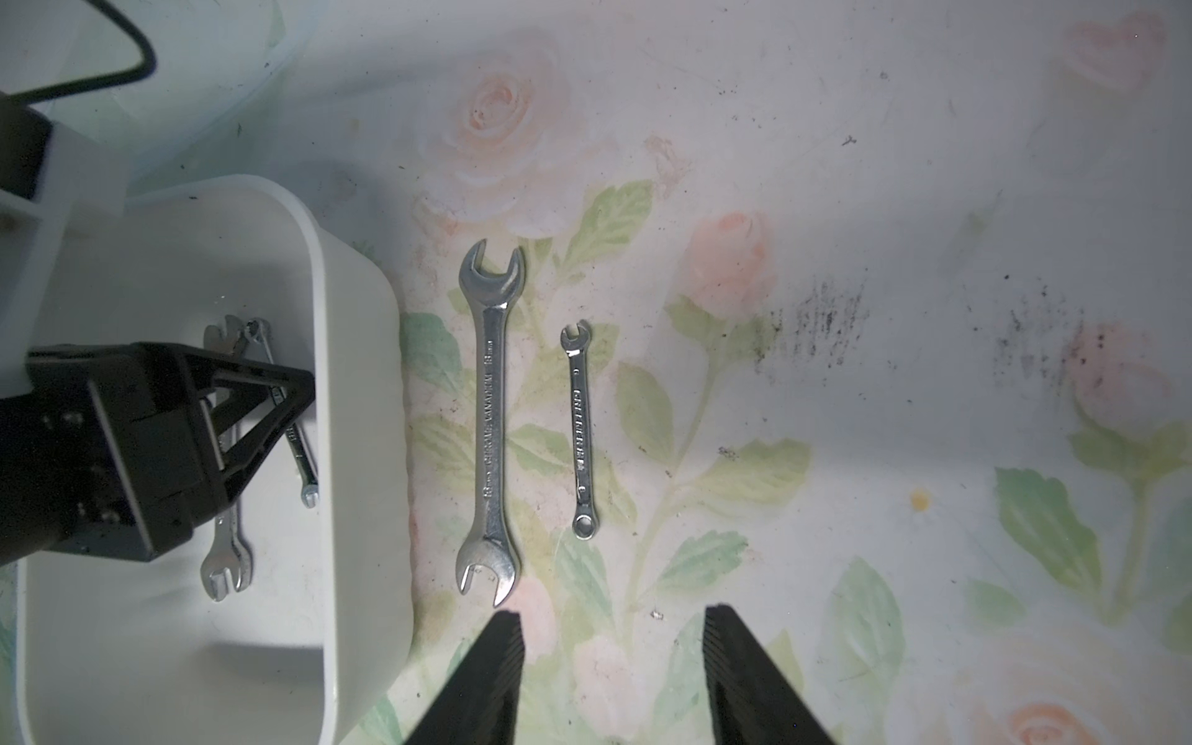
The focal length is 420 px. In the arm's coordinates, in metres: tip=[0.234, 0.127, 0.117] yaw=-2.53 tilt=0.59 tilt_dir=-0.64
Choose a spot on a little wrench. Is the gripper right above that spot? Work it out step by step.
Little wrench: at (581, 426)
Spot straight below the gripper: (648, 518)
Offset right in the image ≈ -0.033 m
Offset up in the image ≈ 0.042 m
Image right, in the arm's axes = (cos(yaw), sin(yaw)) = (cos(-2.53), sin(-2.53)) = (-0.819, -0.574)
Image up, in the arm's axes = (-sin(yaw), cos(yaw)) = (0.574, -0.819)
Move = offset right × image right + offset up × image up = -0.033 × (-0.819, -0.574) + 0.042 × (0.574, -0.819) = (0.051, -0.015) m
Goal = tip + move = (0.234, 0.127) + (0.051, -0.015) = (0.285, 0.112) m
Distance to move = √(0.051² + (-0.015)²) = 0.053 m
Lined up (within 0.02 m)? 0.053 ≥ 0.02, so no
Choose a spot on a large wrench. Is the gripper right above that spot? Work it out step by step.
Large wrench: at (490, 420)
Spot straight below the gripper: (648, 518)
Offset right in the image ≈ -0.082 m
Offset up in the image ≈ 0.044 m
Image right, in the arm's axes = (cos(yaw), sin(yaw)) = (cos(-2.53), sin(-2.53)) = (-0.819, -0.574)
Image up, in the arm's axes = (-sin(yaw), cos(yaw)) = (0.574, -0.819)
Move = offset right × image right + offset up × image up = -0.082 × (-0.819, -0.574) + 0.044 × (0.574, -0.819) = (0.092, 0.011) m
Goal = tip + move = (0.234, 0.127) + (0.092, 0.011) = (0.326, 0.138) m
Distance to move = √(0.092² + 0.011²) = 0.093 m
Lined up (within 0.02 m)? 0.093 ≥ 0.02, so no
